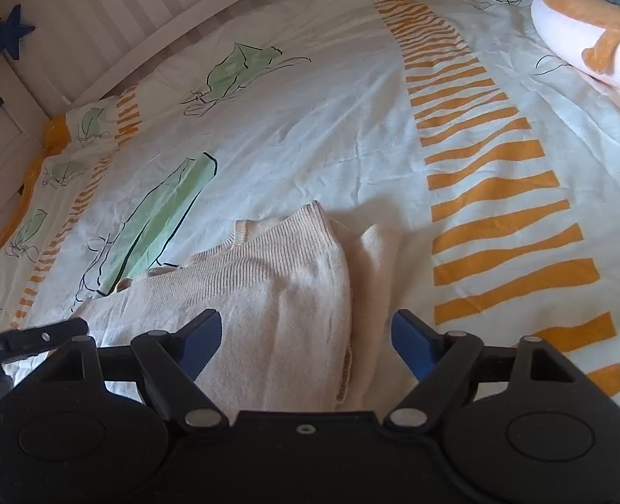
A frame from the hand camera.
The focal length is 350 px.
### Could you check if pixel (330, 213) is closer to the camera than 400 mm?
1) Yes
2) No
1

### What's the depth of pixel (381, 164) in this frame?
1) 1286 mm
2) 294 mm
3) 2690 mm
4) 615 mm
2

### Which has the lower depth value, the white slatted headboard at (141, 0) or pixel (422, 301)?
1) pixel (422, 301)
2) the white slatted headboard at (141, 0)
1

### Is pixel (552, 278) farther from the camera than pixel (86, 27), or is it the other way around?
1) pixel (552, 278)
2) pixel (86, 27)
2

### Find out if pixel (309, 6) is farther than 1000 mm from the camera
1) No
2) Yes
1

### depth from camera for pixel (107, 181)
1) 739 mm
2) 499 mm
1

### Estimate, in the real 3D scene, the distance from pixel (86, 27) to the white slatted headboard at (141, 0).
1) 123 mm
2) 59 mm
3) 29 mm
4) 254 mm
4

